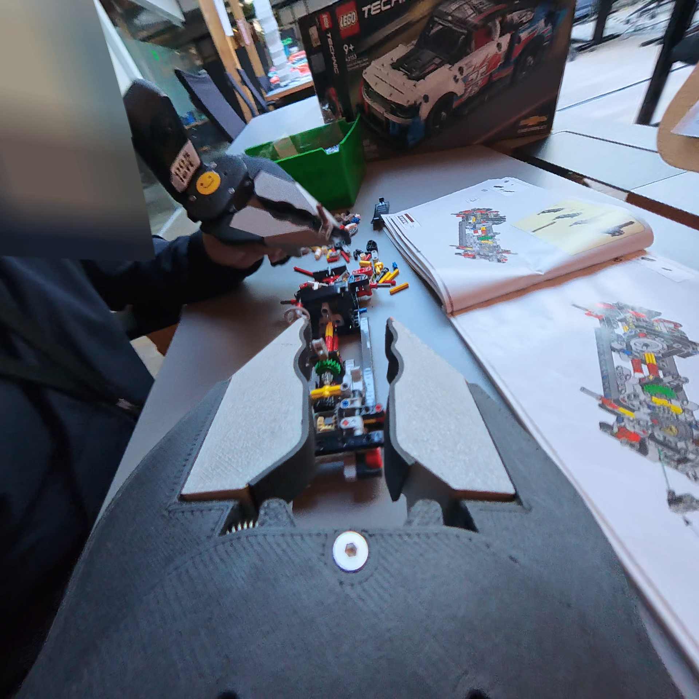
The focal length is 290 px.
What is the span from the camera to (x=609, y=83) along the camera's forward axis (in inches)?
111.42

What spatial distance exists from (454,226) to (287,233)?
232mm

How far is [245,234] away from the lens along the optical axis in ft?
0.88

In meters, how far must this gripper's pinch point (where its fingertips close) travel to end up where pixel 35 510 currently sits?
0.30

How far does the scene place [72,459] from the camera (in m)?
0.27

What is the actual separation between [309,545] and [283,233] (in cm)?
25.6

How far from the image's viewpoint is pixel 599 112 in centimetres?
244.1

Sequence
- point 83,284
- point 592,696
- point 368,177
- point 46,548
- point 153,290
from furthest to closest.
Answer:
point 368,177, point 153,290, point 83,284, point 46,548, point 592,696

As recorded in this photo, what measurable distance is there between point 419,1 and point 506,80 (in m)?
0.19

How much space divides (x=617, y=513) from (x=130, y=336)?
602mm

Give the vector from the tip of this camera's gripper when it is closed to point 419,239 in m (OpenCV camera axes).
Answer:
(0.089, -0.125, 0.217)

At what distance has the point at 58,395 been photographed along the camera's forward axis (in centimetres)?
27.8

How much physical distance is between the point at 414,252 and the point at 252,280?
248mm

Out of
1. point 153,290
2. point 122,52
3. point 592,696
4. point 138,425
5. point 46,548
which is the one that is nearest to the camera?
point 592,696

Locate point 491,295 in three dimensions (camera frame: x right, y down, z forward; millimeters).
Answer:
(133, -51, 273)

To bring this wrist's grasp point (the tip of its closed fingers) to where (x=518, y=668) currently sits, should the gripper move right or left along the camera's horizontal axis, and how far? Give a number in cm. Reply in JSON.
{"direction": "right", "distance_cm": 2.3}

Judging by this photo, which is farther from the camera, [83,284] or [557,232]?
[83,284]

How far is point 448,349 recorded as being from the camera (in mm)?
260

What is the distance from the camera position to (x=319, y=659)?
39 millimetres

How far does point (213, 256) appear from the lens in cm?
35.3

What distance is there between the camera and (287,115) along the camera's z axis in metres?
1.25

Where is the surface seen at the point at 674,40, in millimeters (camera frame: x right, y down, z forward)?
(1658, -1578, 1497)

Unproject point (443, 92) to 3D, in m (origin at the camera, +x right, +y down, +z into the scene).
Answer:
(0.177, -0.486, 0.554)

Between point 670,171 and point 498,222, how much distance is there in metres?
0.22

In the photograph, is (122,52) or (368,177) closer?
(368,177)

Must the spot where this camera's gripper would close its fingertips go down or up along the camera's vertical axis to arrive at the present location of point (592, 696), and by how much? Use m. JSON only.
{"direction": "down", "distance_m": 0.057}

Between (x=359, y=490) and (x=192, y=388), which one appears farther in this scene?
(x=192, y=388)
